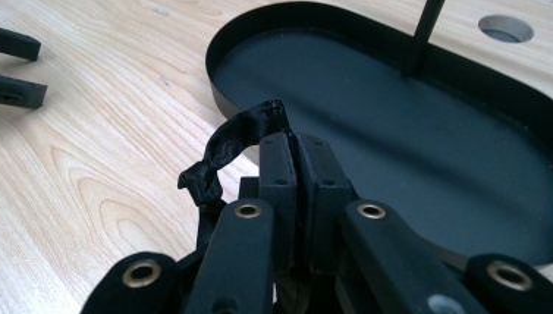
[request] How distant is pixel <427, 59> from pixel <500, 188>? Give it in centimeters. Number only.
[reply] 11.6
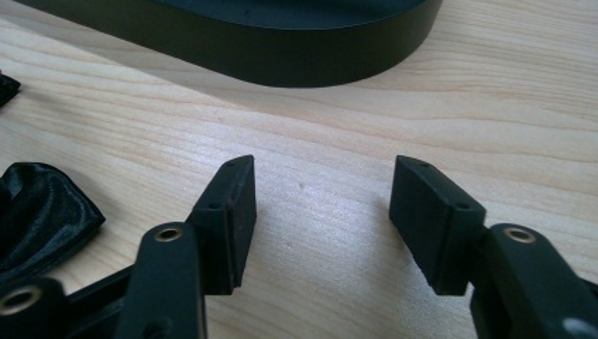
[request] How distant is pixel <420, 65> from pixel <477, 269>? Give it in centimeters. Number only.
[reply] 11.0
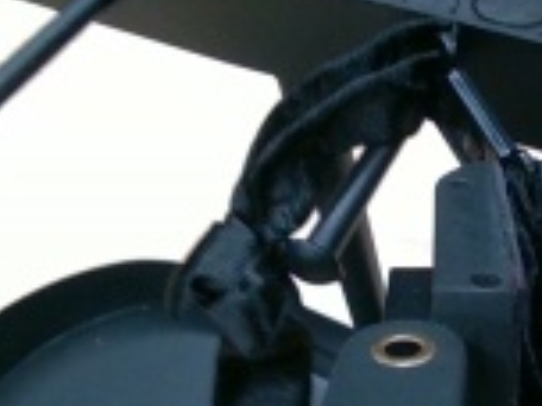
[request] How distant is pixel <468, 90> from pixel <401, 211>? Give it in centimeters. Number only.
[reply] 24.3
